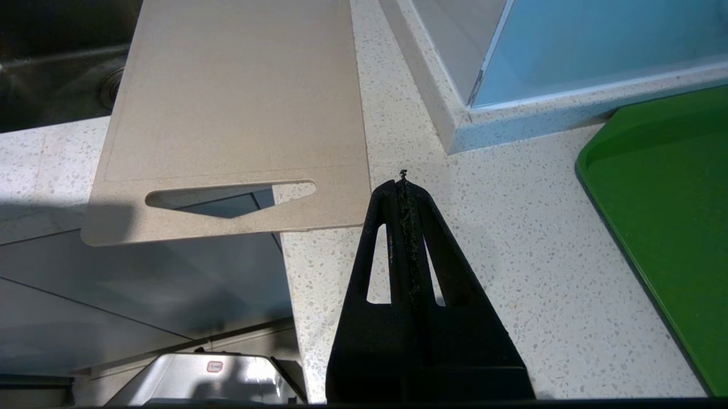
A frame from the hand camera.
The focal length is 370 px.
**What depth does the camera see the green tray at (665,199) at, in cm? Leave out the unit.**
36

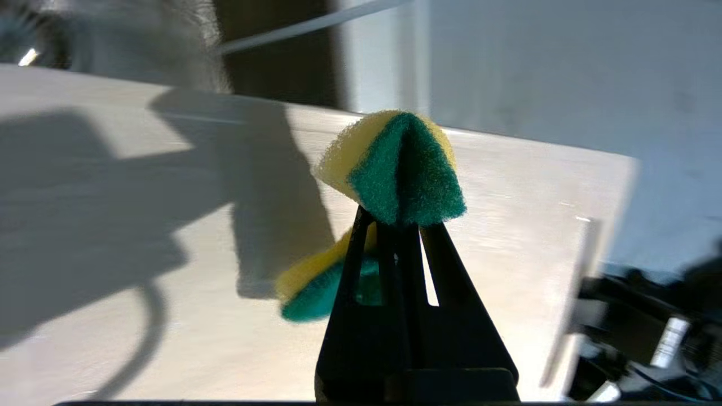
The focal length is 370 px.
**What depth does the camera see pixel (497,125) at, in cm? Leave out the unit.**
58

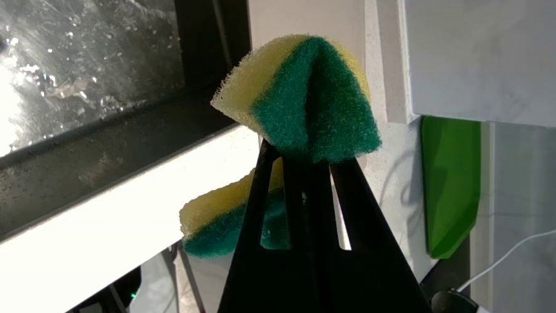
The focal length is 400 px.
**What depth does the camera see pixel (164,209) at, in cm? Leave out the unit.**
47

